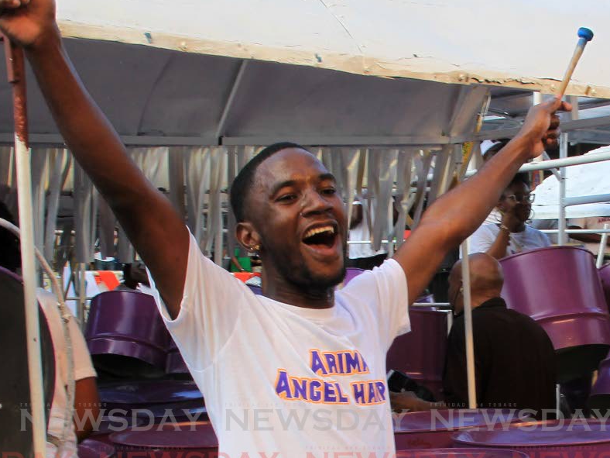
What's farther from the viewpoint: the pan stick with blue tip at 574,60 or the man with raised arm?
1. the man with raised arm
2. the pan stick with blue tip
2. the pan stick with blue tip
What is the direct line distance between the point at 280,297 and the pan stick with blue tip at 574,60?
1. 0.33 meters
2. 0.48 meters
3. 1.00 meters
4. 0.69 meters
3. 1.00 meters
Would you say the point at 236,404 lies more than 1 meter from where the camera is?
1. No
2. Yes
2. Yes
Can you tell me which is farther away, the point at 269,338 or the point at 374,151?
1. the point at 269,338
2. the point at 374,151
2. the point at 374,151
